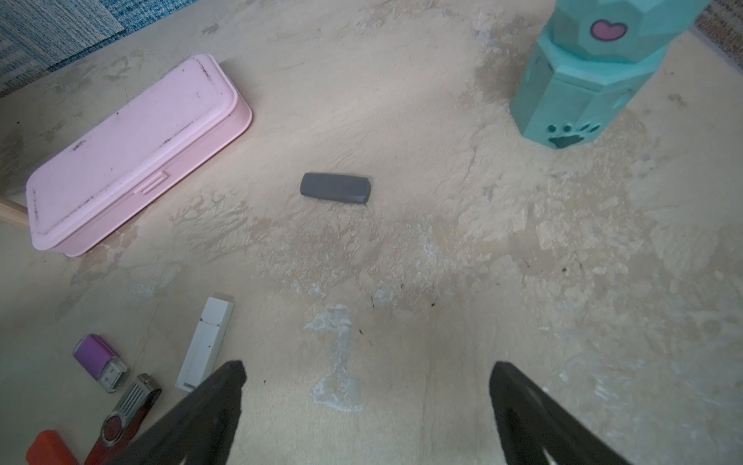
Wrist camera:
[request] Would a 3.7 inches advance of the TCP along its approach vector fall short of the pink case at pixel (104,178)? Answer in JSON.
[reply] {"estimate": true}
[request] Where does the pink case sit, left or right, with respect to the gripper? Answer in JSON.
[reply] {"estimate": "left"}
[request] How much up or down, in tool terms, separates the jaws' aim from the pink case? Use inches. Round it. Answer in JSON. Use signs: + is up.
[reply] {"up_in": 1}
